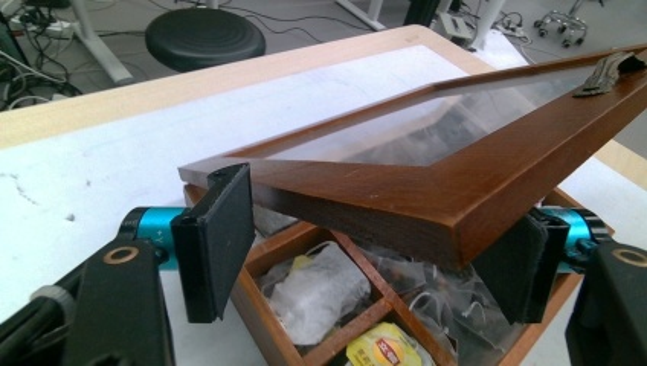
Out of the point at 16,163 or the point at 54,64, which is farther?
the point at 54,64

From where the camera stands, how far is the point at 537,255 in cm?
6.7

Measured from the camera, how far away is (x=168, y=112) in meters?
0.327

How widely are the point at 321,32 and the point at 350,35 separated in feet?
0.590

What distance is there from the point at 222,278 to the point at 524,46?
111.38 inches

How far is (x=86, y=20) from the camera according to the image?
1.344 metres

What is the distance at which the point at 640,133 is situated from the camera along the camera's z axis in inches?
71.93

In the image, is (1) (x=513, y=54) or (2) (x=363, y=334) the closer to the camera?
(2) (x=363, y=334)

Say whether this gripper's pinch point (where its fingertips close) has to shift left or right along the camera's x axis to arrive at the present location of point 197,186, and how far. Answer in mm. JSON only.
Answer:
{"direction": "left", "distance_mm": 89}

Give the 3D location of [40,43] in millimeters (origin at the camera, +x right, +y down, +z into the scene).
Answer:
(-1214, -597, 1415)

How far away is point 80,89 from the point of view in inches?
50.48

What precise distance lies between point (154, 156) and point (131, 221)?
232mm

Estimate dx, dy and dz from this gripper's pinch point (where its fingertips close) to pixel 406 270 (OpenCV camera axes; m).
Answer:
(0.040, 0.046, 0.084)

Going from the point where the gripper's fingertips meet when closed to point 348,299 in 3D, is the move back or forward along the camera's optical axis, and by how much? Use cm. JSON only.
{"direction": "forward", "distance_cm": 6.6}

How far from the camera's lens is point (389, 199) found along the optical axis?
0.067m

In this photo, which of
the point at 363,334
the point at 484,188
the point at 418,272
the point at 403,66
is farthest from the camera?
the point at 403,66

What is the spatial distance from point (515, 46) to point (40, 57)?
2685 mm

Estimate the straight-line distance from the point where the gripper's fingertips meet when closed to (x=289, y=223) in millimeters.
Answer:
101

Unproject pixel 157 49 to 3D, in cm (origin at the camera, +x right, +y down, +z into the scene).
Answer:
(-40.9, -33.0, 81.8)

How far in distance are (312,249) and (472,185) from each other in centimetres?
15.8

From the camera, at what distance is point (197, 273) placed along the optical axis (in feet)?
0.232

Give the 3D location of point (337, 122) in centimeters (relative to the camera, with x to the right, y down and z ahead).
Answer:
(1.3, -4.7, 26.2)

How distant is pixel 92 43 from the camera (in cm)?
138.0

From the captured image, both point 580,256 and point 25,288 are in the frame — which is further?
point 25,288

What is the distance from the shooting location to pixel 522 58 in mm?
2017

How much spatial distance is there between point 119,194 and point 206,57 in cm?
65.9

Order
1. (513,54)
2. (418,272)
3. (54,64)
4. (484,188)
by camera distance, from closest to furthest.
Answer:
(484,188)
(418,272)
(54,64)
(513,54)
